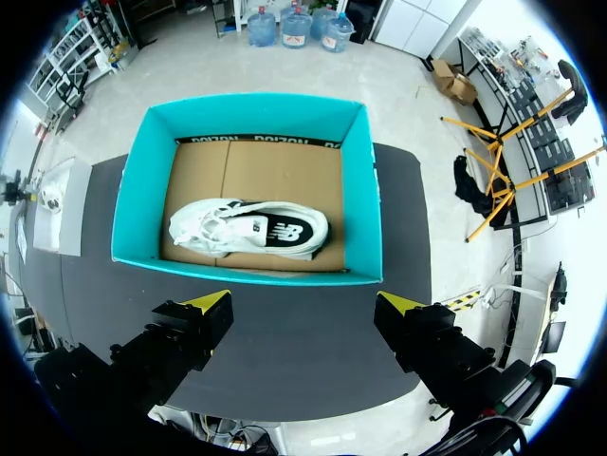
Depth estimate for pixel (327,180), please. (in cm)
Approximately 41.3 cm
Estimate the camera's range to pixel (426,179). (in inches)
Approximately 53.5 in
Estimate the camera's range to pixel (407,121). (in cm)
Approximately 144.5 cm
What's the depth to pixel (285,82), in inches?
Approximately 53.8 in
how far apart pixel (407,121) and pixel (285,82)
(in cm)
Approximately 110.1 cm
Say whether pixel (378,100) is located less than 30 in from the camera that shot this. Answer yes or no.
No
